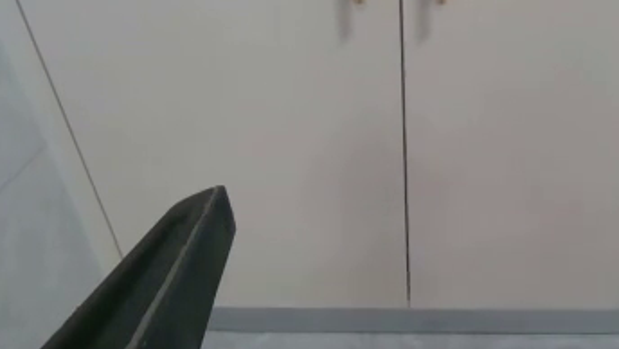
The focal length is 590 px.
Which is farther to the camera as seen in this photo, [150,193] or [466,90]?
[150,193]

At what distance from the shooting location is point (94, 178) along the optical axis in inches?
31.81

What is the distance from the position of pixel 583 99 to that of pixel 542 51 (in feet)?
0.262

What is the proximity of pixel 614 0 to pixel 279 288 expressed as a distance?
0.585 metres

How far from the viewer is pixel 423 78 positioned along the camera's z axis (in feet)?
2.150

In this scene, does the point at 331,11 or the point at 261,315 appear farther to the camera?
the point at 261,315

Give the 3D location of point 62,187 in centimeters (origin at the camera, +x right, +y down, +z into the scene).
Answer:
(-31.0, 2.0, 80.9)

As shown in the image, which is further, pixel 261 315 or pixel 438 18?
pixel 261 315

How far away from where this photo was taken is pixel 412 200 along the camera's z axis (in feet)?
2.472

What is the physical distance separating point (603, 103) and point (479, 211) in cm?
20.6

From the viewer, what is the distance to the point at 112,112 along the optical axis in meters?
0.747

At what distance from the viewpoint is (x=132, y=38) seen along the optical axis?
2.261 ft

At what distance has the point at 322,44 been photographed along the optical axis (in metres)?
0.655

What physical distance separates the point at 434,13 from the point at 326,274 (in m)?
0.408

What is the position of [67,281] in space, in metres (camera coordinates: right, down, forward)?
(-0.312, 0.142, 0.816)

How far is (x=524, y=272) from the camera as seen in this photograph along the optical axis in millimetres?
798

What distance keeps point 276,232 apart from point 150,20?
0.307 m

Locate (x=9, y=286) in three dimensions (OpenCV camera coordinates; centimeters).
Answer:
(-33.3, 12.9, 71.3)

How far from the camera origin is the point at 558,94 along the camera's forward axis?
0.637 m

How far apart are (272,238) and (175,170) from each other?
0.155 metres

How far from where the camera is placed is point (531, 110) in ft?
2.147
